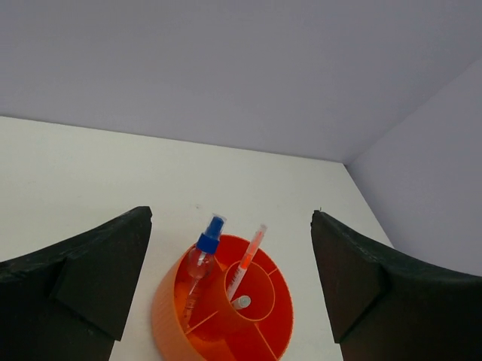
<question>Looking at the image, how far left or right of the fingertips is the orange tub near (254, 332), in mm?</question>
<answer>right 21</answer>
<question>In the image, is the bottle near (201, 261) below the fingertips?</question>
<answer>yes</answer>
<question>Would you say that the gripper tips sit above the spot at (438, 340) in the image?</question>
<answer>yes</answer>
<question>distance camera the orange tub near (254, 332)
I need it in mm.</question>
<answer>315</answer>
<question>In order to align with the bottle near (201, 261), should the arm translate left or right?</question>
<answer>left</answer>
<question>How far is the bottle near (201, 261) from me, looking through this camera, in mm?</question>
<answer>315</answer>
